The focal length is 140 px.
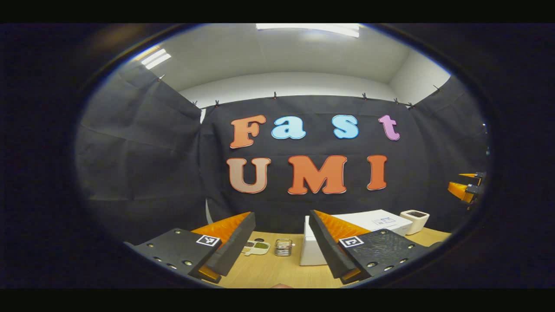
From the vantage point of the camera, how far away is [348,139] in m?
0.692

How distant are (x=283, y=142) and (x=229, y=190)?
0.462 m

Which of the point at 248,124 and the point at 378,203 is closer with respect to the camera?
the point at 378,203

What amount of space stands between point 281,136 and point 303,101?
0.983 ft

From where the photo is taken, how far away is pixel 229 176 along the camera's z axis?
80.7cm

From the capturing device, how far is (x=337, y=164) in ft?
2.213

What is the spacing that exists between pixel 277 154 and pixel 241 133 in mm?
280

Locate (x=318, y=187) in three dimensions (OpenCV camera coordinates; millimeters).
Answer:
(210, 173, 676)

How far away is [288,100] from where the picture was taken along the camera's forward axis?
0.805 meters

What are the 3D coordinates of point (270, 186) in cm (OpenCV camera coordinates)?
(-3.9, 17.7, 73.1)

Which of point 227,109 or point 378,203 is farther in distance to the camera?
point 227,109

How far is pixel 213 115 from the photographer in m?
0.882

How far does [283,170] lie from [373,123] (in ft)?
2.087

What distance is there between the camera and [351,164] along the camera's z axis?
0.662 meters

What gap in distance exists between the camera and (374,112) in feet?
2.277

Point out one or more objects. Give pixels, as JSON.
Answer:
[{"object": "small glass jar", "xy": [283, 247]}, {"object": "microwave", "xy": [313, 248]}]

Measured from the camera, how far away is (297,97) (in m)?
0.798
